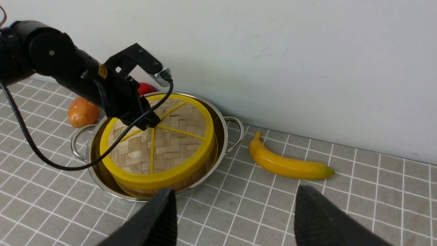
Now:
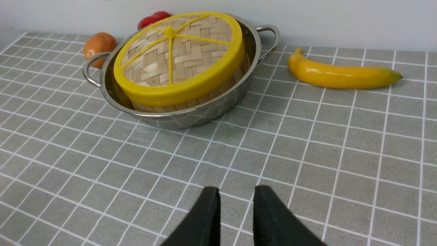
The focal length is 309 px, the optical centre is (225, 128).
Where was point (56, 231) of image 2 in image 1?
out of view
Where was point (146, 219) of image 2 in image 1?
out of view
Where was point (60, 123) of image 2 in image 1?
[43, 185]
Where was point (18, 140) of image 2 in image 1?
[2, 200]
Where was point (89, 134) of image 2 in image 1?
[72, 199]
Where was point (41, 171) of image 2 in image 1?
[26, 234]
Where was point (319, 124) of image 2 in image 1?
[269, 208]
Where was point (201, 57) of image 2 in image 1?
[179, 149]
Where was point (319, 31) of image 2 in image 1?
[275, 120]
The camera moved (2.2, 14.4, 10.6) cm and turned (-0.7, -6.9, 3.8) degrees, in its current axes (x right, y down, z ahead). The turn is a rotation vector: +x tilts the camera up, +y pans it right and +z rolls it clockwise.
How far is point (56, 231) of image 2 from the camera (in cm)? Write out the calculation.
Match in image 1: out of view, so can't triangulate
Estimated depth ≈ 43.7 cm
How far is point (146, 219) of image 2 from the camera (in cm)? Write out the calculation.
Match in image 1: out of view, so can't triangulate
Estimated depth ≈ 42.1 cm
